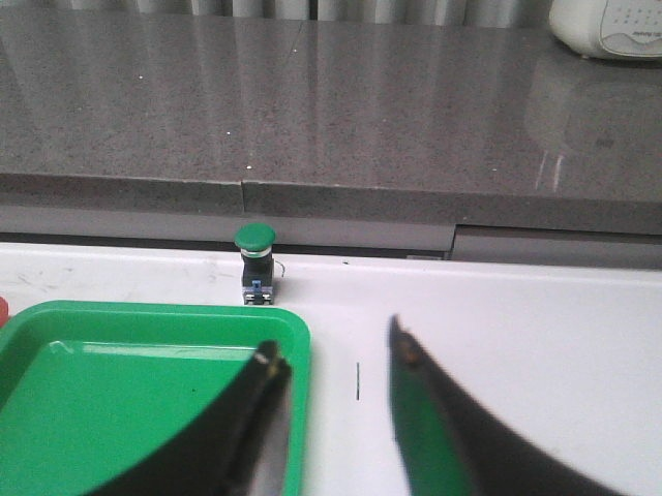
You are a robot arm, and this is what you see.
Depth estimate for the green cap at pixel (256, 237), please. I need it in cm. 47.8 cm.
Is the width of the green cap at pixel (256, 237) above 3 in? No.
